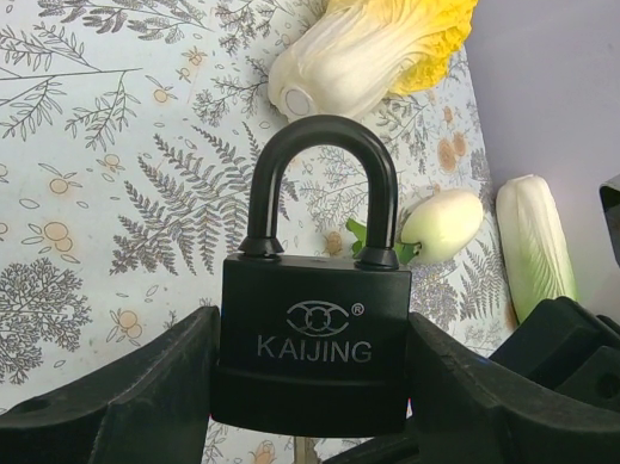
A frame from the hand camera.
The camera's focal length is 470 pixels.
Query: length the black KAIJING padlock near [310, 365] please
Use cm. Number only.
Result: 8.8
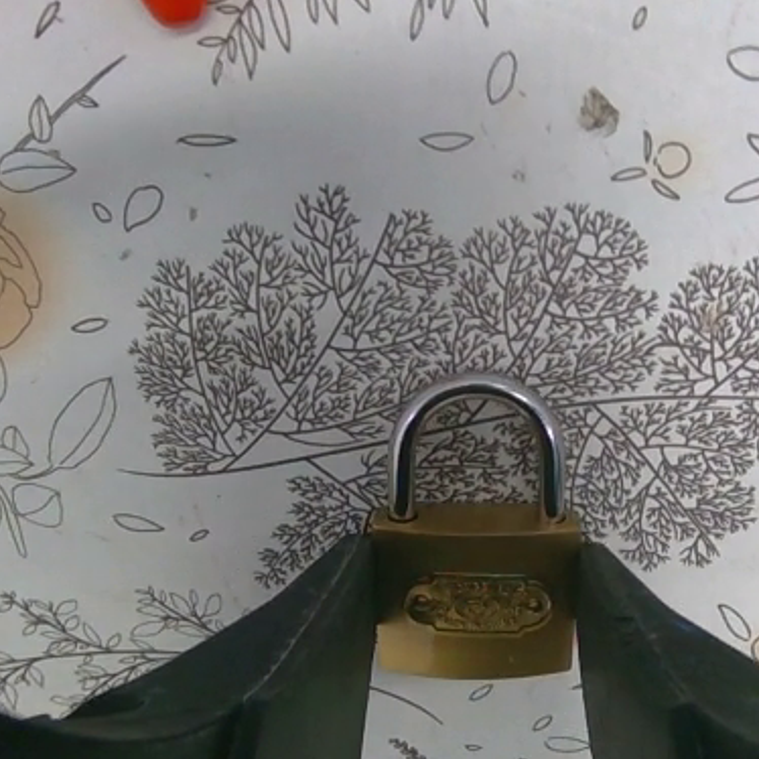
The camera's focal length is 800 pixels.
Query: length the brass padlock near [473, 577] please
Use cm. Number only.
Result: 5.5
